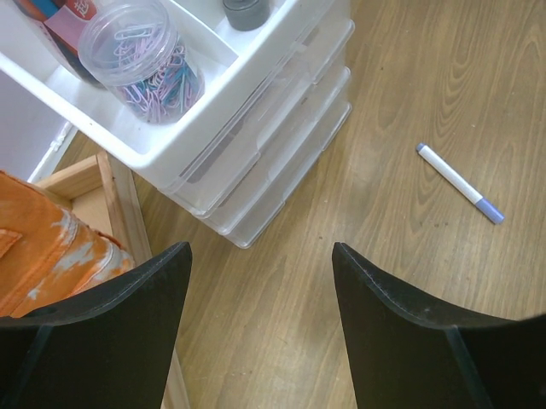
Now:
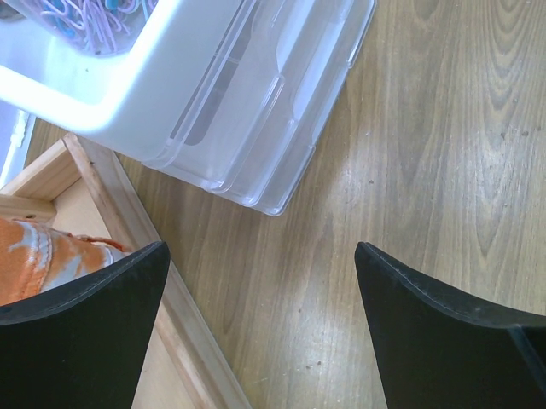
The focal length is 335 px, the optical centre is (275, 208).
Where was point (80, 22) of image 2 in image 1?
[145, 107]
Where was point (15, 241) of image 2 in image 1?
[56, 220]
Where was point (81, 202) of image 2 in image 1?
[94, 205]
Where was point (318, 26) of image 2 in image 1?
[295, 123]
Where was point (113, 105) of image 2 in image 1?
[152, 156]
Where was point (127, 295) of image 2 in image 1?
on the gripper
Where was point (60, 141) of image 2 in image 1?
[93, 156]
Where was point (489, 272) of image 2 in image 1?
hidden
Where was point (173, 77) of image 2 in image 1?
[187, 147]
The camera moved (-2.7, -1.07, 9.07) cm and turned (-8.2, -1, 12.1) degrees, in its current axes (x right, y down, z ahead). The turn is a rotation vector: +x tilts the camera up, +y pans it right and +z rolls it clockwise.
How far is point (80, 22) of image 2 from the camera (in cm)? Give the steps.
Same point in image 1: (145, 107)
Lens distortion: small
With the camera's turn undone = (145, 107) rotated by (8.2, 1, -12.1) degrees = (121, 84)
Shift in y = 84 − 22 = 62 px
Pixels from centre = 84 − 208 = -124 px
Depth = (focal length × move down − pixels from centre × move ahead) / shift = (335 × (-1.07) − (-124) × 9.07) / 62 = (-358.45 − (-1124.68)) / 62 = 766.23 / 62 = 12.4 cm
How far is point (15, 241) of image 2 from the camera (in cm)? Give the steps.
Same point in image 1: (56, 220)
Lens distortion: small
With the camera's turn undone = (56, 220) rotated by (8.2, 1, -12.1) degrees = (67, 217)
Shift in x = 67 − 15 = 52 px
Pixels from centre = 67 − 275 = -208 px
Depth = (focal length × move right − pixels from centre × move ahead) / shift = (335 × (-2.7) − (-208) × 9.07) / 52 = (-904.5 − (-1886.56)) / 52 = 982.06 / 52 = 18.9 cm
